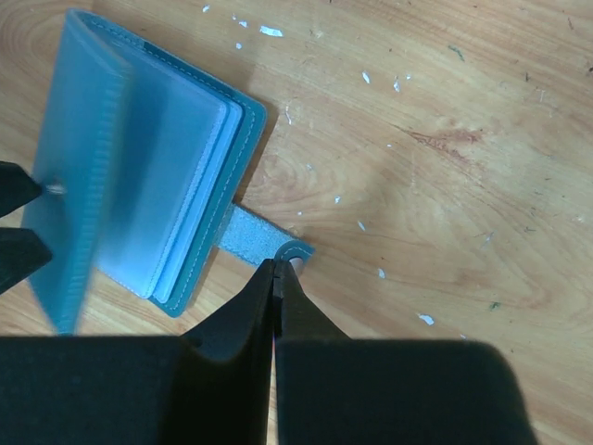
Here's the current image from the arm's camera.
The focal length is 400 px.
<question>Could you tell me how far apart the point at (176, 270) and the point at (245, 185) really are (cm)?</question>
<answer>5 cm</answer>
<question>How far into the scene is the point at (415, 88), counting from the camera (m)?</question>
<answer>0.14 m</answer>
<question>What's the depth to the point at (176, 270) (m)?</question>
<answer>0.17 m</answer>
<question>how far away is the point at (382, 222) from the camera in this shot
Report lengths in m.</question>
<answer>0.15 m</answer>
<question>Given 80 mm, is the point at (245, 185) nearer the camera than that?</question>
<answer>nope</answer>
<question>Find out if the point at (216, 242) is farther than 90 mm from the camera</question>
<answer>yep</answer>
